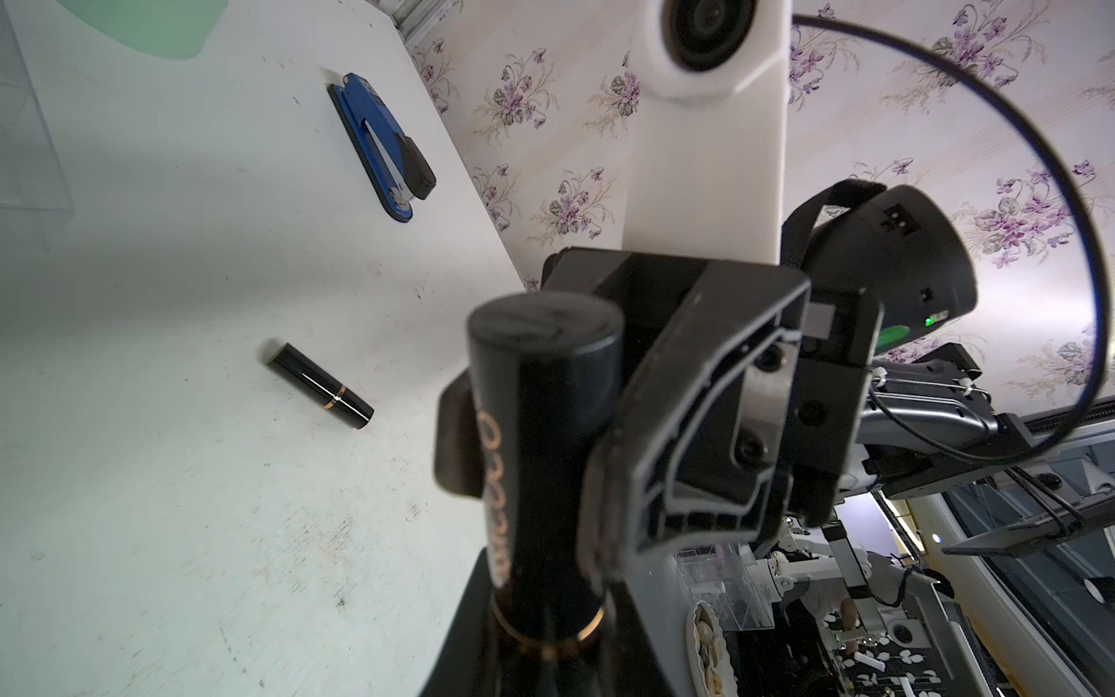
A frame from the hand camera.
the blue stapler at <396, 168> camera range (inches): 17.5
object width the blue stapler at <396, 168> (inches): 2.3
